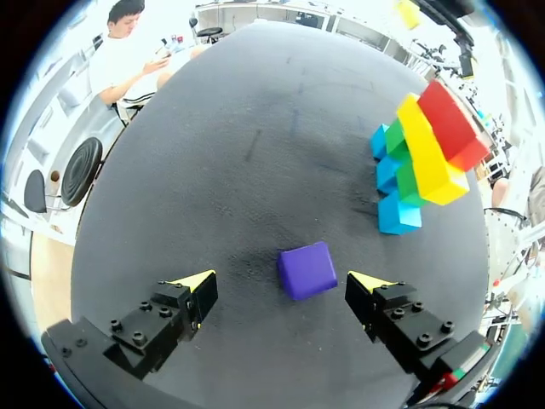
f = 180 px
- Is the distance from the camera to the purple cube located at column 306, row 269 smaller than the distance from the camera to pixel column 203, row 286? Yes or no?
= no
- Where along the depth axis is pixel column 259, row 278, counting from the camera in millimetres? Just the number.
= 127
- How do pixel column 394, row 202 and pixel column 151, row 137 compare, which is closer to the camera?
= pixel column 394, row 202
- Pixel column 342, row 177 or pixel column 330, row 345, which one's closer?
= pixel column 330, row 345
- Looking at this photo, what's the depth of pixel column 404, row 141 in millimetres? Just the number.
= 117
